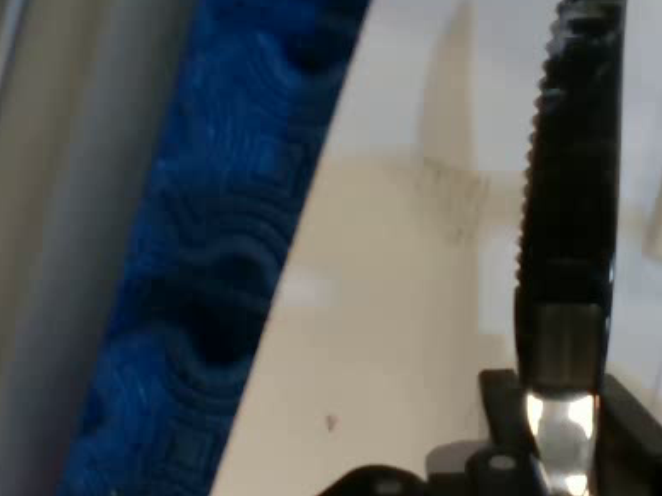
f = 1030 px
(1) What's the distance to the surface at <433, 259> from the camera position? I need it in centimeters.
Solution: It's 28.3 cm away.
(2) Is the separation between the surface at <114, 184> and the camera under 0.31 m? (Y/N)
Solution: N
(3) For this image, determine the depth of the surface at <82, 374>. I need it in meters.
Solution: The camera is 0.579 m from the surface at <82, 374>.
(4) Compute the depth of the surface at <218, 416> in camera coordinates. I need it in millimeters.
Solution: Roughly 530 mm.
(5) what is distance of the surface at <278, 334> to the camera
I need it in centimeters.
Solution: It's about 29.5 cm away.
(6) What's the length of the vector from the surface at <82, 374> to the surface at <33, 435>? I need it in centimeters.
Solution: About 4.5 cm, straight-line.
